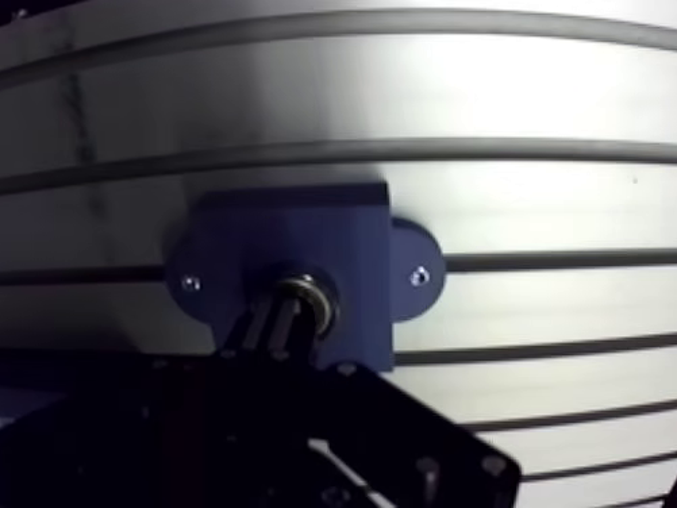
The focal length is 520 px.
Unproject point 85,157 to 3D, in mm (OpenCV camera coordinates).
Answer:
(-110, -42, 202)

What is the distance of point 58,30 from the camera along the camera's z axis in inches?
6.99

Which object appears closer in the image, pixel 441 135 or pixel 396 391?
pixel 396 391

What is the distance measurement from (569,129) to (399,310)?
10.2cm

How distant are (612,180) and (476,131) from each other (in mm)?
64

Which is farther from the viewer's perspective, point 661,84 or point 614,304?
point 614,304

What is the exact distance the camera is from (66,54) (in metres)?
0.188

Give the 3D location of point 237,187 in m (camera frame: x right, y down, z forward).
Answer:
(-0.041, -0.027, 0.206)

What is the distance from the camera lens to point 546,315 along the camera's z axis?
22.5cm

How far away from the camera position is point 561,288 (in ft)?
0.716

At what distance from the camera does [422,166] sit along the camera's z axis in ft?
0.650

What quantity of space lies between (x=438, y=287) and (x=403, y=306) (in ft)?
0.055

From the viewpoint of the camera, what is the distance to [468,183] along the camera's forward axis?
7.85 inches

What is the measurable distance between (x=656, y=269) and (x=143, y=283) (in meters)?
0.241

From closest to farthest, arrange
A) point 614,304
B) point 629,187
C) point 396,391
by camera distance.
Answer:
1. point 396,391
2. point 629,187
3. point 614,304

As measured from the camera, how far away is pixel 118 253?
222 millimetres

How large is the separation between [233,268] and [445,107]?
10.0 centimetres

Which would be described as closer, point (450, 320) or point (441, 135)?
point (441, 135)

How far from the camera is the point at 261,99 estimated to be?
18.9 centimetres

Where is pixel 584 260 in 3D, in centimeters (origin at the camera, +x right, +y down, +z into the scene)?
(11.1, 0.2, 21.5)

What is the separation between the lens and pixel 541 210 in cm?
20.2

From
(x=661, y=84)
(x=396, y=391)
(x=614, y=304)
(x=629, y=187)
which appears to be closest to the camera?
(x=396, y=391)

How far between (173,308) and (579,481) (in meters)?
0.262
